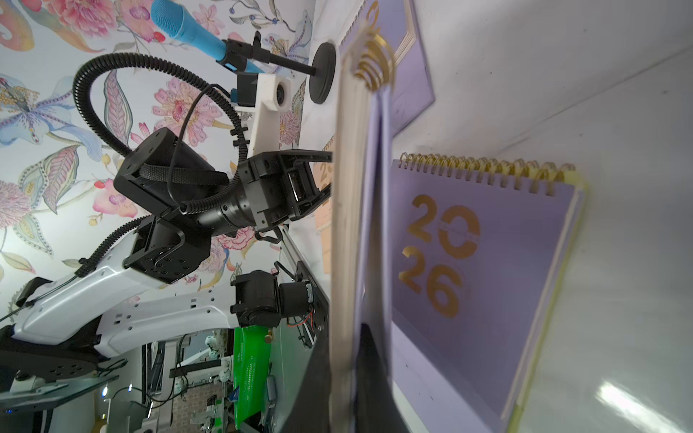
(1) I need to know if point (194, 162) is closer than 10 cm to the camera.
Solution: No
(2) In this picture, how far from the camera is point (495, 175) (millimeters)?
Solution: About 170 mm
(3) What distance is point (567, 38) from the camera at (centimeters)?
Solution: About 14.9 cm
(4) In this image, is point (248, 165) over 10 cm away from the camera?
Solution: Yes
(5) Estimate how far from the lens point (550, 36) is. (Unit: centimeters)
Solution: About 15.7 cm
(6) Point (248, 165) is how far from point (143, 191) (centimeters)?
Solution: About 9.3 cm
